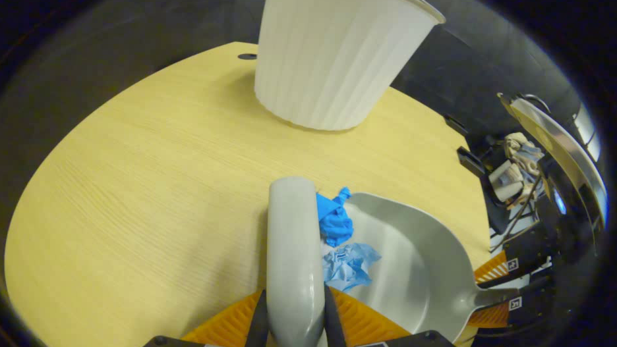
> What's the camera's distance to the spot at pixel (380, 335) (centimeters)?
7
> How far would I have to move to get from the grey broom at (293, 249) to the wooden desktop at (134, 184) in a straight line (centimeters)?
19
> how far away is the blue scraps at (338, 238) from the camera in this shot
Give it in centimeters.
17
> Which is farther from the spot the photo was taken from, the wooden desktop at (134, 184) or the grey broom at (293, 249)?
wooden desktop
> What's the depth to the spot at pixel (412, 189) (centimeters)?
27
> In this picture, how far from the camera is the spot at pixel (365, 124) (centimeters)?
33
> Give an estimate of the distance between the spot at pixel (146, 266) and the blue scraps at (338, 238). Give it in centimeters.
17
